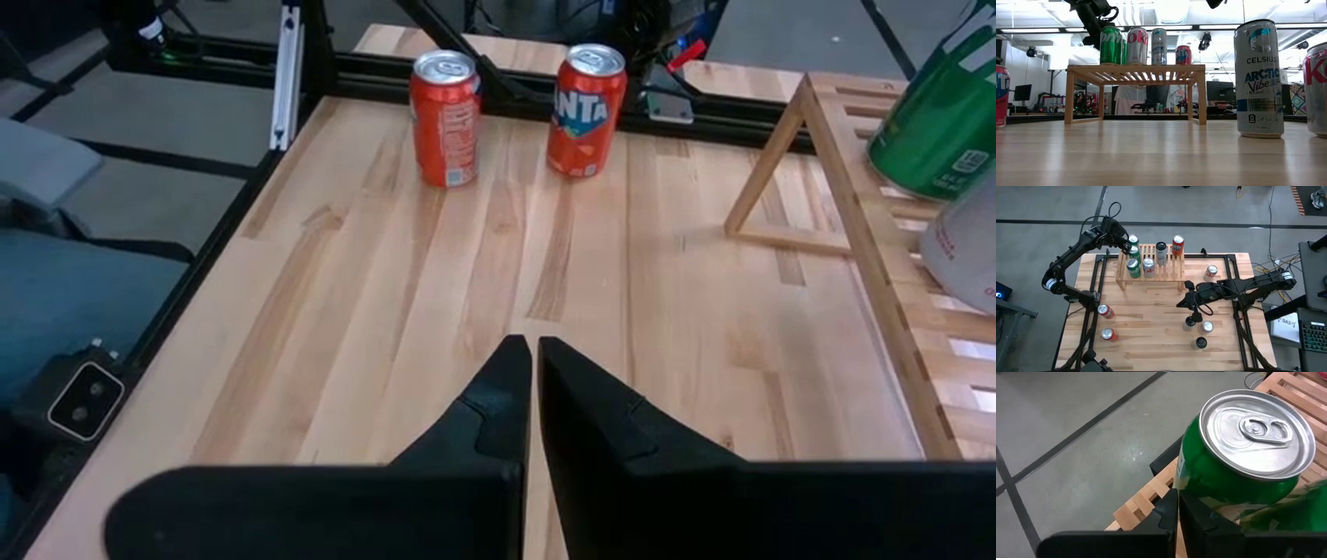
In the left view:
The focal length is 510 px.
Operator: What's the depth of the spot at pixel [346, 313] in this frame?
Robot: Along the camera's viewing axis, the spot at pixel [346, 313] is 428 millimetres out.
Operator: Which has more distance from the camera: the shelf @ [886, 256] or the spot at pixel [69, 128]?
Robot: Checking the spot at pixel [69, 128] against the shelf @ [886, 256], the farther from the camera turns out to be the spot at pixel [69, 128].
Operator: Estimate, in the real 3D scene, the distance from the spot at pixel [276, 197] to the shelf @ [886, 256].
Robot: Measured point to point, the spot at pixel [276, 197] and the shelf @ [886, 256] are 498 millimetres apart.
Operator: What distance separates the spot at pixel [850, 431] from the spot at pixel [401, 134]?
Robot: Taking depth into account, the spot at pixel [850, 431] and the spot at pixel [401, 134] are 511 millimetres apart.
Operator: What distance is the spot at pixel [850, 431] from the camera at?
Robot: The depth of the spot at pixel [850, 431] is 377 millimetres.
Operator: Find the real distance, not the image one, between the spot at pixel [69, 128] and the spot at pixel [346, 313].
Robot: The spot at pixel [346, 313] lies at a distance from the spot at pixel [69, 128] of about 2118 millimetres.
